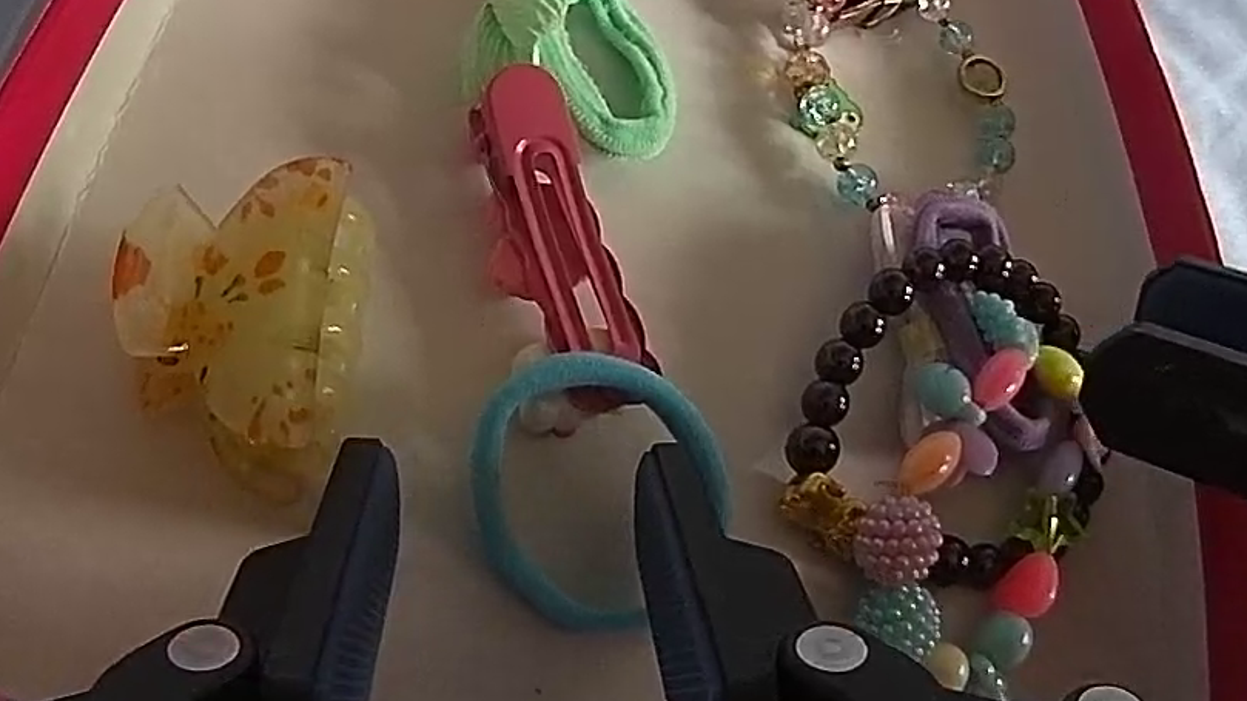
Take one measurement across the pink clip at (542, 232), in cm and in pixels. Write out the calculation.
Actual size ≈ 4.5 cm
Edge pixels: (489, 81), (585, 350)
Size in the image = √((585 − 489)² + (350 − 81)²) = 286 px
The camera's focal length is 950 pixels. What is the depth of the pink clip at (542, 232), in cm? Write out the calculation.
Depth = focal length × actual size ÷ size in the image = 950 × 4.5 ÷ 286 = 14.9 cm
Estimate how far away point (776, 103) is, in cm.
18.2
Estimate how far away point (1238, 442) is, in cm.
9.9
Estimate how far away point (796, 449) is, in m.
0.137
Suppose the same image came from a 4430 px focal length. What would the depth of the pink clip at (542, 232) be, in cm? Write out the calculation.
Depth = focal length × actual size ÷ size in the image = 4430 × 4.5 ÷ 286 = 69.7 cm
